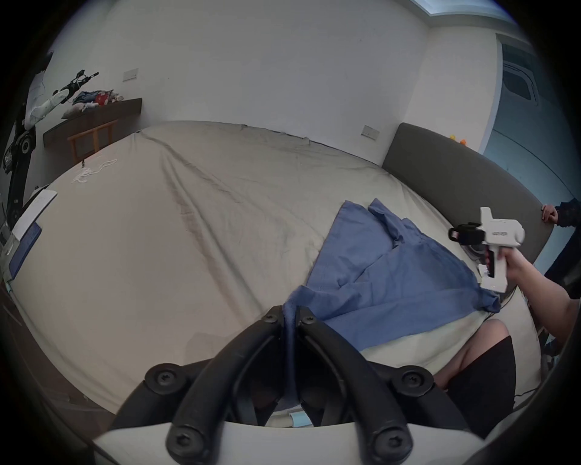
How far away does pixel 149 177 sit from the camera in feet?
1.078

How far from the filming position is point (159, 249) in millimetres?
207

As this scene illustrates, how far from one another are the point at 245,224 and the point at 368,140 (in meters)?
1.492

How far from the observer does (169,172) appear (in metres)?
0.371

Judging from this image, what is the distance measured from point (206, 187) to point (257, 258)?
0.226 meters

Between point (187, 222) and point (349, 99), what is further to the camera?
point (349, 99)

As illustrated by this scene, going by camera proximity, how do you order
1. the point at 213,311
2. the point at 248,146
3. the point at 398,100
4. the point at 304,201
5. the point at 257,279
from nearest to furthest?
the point at 213,311 < the point at 257,279 < the point at 304,201 < the point at 248,146 < the point at 398,100

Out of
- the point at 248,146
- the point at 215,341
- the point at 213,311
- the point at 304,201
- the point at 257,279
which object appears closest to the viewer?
the point at 215,341

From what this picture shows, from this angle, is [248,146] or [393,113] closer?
[248,146]

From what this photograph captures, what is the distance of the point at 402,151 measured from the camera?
1151 mm

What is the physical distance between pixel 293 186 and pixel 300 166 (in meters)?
0.200

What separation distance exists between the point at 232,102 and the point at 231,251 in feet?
4.229

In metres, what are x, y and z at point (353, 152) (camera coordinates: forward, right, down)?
(1.359, 0.558, -0.721)

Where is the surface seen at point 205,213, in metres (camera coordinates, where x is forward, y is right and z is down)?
(0.291, -0.156, -0.036)

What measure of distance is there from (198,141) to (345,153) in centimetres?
108.4

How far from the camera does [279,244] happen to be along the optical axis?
285mm

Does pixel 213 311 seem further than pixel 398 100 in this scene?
No

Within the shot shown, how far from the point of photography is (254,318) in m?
0.183

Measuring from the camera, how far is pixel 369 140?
129.0 centimetres

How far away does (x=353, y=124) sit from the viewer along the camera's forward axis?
3.915 ft

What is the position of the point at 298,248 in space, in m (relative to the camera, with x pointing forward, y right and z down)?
(0.290, 0.013, 0.025)

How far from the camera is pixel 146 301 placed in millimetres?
149

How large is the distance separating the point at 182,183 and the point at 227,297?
30.3 centimetres
